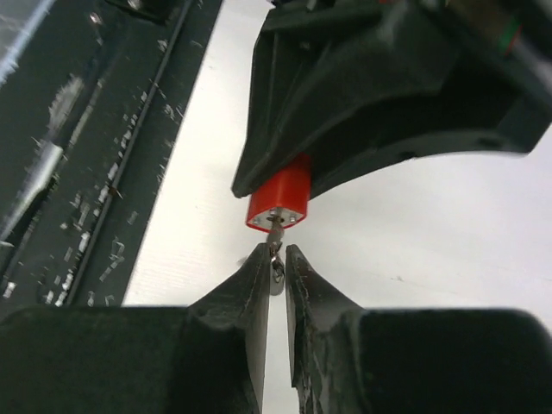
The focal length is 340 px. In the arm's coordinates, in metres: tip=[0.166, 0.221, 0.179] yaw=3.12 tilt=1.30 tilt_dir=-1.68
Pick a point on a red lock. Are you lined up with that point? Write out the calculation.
Red lock: pixel (282, 197)
Going straight down, the gripper lands at: (277, 253)
Error right in the image ≈ -0.001 m
Error up in the image ≈ 0.020 m
Image right, in the arm's axes = (cos(yaw), sin(yaw)) = (cos(3.12), sin(3.12)) = (-1.000, 0.022)
Image up, in the arm's axes = (-sin(yaw), cos(yaw)) = (-0.022, -1.000)
Move = error right * image right + error up * image up = -0.001 * (-1.000, 0.022) + 0.020 * (-0.022, -1.000) = (0.001, -0.020) m
New position = tip + move = (0.166, 0.221) + (0.001, -0.020) = (0.167, 0.201) m
Distance to move = sqrt(0.001^2 + (-0.020)^2) = 0.02002 m
Lined up (within 0.02 m)? 0.02002 >= 0.02, so no
